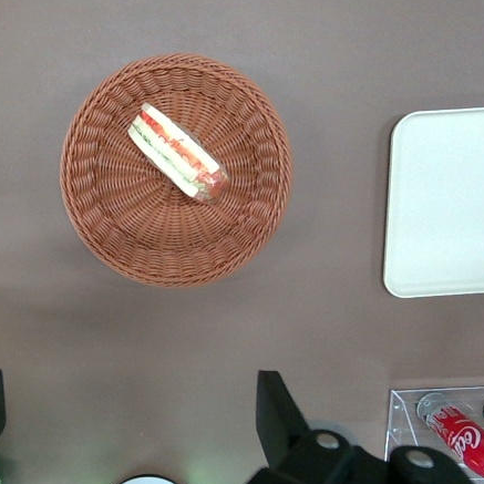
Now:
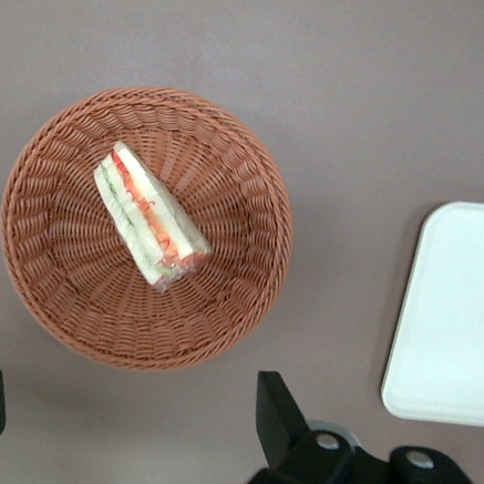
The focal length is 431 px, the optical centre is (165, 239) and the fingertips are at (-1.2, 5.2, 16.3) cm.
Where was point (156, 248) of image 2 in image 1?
[191, 169]
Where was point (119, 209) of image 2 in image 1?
[155, 152]
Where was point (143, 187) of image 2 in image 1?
[172, 131]
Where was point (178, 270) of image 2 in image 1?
[208, 194]
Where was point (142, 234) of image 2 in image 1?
[177, 163]
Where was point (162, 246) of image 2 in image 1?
[195, 168]
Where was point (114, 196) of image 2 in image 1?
[149, 144]
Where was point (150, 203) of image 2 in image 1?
[179, 140]
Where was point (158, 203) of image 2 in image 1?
[186, 139]
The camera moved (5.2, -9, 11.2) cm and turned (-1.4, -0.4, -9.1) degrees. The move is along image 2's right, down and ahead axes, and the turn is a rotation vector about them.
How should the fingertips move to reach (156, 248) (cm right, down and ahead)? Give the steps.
Match in image 1: (191, 169)
Lens distortion: small
Without the rotation = (191, 169) rotated by (1.4, 0.4, 9.1) degrees = (206, 163)
Shift in y = 163 - 248 = -85 px
Pixels from centre = 163 - 239 = -76 px
Depth = (focal length · move down - pixels from centre · move ahead) / shift = (431 · (-9) - (-76) · 11.2) / (-85) = (-3879 - (-851.2)) / (-85) = -3027.8 / (-85) = 35.6 cm
Right of the camera = (x - centre x) · depth / focal length = (156 - 165) · 35.6 / 431 = -0.7 cm
Down from the camera = (y - centre y) · depth / focal length = (248 - 239) · 35.6 / 431 = 0.7 cm
From the fingertips = (right, down, depth) - fingertips = (-0.7, 0.7, 35.6) - (-1.2, 5.2, 16.3) = (0.5, -4.5, 19.3) cm
Between the fingers? no
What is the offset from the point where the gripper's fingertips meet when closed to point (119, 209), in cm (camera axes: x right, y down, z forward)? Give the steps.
Match in image 1: (155, 152)
Lens distortion: small
Without the rotation = (155, 152) rotated by (1.4, 0.4, 9.1) degrees = (173, 141)
Shift in y = 141 - 209 = -68 px
Pixels from centre = 141 - 239 = -98 px
Depth = (focal length · move down - pixels from centre · move ahead) / shift = (431 · (-9) - (-98) · 11.2) / (-68) = (-3879 - (-1097.6)) / (-68) = -2781.4 / (-68) = 40.9 cm
Right of the camera = (x - centre x) · depth / focal length = (119 - 165) · 40.9 / 431 = -4.4 cm
Down from the camera = (y - centre y) · depth / focal length = (209 - 239) · 40.9 / 431 = -2.8 cm
From the fingertips = (right, down, depth) - fingertips = (-4.4, -2.8, 40.9) - (-1.2, 5.2, 16.3) = (-3.2, -8.0, 24.6) cm
Between the fingers? no
